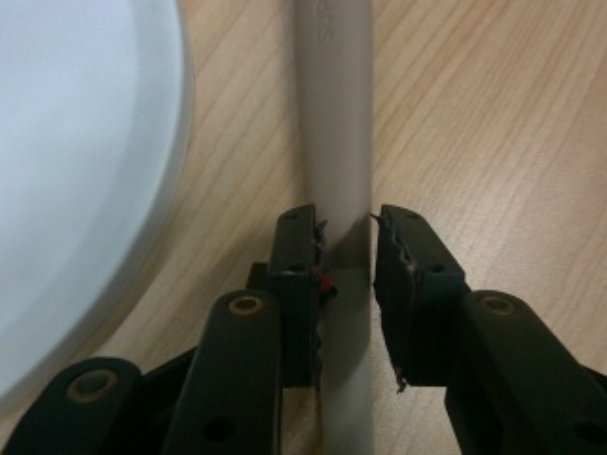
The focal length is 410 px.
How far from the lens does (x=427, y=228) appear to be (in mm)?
88

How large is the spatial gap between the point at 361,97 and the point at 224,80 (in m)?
0.050

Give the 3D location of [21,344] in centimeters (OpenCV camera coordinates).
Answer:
(-7.0, 2.9, 10.2)

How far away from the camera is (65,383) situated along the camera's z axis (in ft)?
0.192

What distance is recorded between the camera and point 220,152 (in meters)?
0.125

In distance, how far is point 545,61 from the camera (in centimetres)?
13.8

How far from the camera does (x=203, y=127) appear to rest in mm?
126

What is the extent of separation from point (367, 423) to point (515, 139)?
9.8cm

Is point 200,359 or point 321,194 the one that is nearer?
point 200,359

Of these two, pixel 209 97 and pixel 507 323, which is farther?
pixel 209 97

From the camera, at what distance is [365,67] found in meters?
0.103

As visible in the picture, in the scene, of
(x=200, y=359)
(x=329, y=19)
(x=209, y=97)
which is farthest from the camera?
(x=209, y=97)

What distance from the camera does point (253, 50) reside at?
0.131m

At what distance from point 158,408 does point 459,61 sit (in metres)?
0.132

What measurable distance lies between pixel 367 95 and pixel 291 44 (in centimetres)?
4.5

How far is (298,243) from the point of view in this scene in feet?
0.274

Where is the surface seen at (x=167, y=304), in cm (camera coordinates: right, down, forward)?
(-3.8, 2.2, 11.6)

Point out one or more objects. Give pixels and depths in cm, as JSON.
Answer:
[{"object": "grey handle", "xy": [336, 114], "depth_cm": 9.9}, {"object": "wooden table", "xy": [551, 122], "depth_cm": 13.3}]
